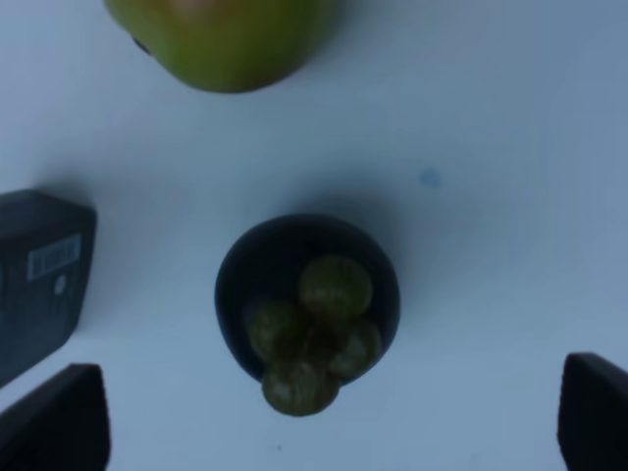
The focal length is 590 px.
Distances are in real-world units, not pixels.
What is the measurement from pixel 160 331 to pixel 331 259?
10.4 cm

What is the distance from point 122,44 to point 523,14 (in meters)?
0.15

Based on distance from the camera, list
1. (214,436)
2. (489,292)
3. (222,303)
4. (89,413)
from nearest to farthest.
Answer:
1. (89,413)
2. (222,303)
3. (489,292)
4. (214,436)

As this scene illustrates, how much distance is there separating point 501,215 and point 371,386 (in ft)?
0.27

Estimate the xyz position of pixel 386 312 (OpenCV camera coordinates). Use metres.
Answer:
(0.024, 0.023, 0.190)

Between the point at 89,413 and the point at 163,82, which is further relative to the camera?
the point at 163,82

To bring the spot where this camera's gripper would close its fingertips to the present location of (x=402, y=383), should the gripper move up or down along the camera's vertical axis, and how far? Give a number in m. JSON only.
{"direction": "down", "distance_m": 0.025}

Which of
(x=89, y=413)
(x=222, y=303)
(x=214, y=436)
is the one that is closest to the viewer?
(x=89, y=413)

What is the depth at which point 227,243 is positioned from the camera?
235 millimetres

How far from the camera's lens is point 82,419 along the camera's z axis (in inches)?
4.29

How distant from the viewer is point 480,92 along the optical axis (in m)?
0.21

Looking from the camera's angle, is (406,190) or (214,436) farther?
(214,436)

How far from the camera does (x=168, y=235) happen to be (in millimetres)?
239

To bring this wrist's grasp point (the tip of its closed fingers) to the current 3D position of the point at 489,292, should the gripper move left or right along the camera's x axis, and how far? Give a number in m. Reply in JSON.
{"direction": "right", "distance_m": 0.060}

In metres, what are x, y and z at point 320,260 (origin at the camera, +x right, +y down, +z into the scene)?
(0.002, 0.006, 0.177)

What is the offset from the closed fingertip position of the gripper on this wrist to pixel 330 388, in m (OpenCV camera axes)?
(0.000, 0.012, 0.052)

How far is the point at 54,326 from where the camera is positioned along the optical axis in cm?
23.0

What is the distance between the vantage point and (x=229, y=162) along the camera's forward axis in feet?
0.75

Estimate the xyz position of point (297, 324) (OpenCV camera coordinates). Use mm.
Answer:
(-4, 25, 173)

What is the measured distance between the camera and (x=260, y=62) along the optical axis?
0.17 m

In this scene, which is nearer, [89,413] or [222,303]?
[89,413]

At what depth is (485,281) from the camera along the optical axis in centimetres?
21.8

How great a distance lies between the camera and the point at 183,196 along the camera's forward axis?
23.5 cm

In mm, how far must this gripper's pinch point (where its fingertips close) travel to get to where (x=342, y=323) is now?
55

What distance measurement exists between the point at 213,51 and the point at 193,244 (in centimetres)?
9.4

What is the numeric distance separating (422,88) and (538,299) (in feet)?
0.28
